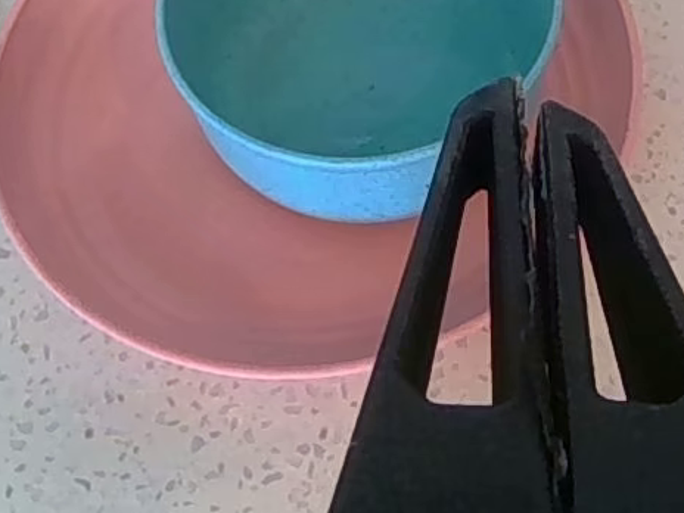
Input: dist the surface at (140, 470) to the surface at (80, 201)?
Output: 0.079 meters.
Input: Give the depth of the surface at (15, 485) relative to the camera.
Output: 0.278 meters.
Input: Q: distance between the surface at (193, 332) and the surface at (152, 131)?
Output: 0.077 meters.
Input: What is the distance between the camera and the surface at (64, 165)?
Output: 0.292 meters.
Input: Depth to the surface at (152, 131), please.
Output: 0.308 meters.
Input: What's the as-the-crow-flies distance from the surface at (40, 370) to the surface at (64, 165)?
Output: 0.060 meters.
Input: Depth to the surface at (40, 370), please.
Output: 0.291 meters.
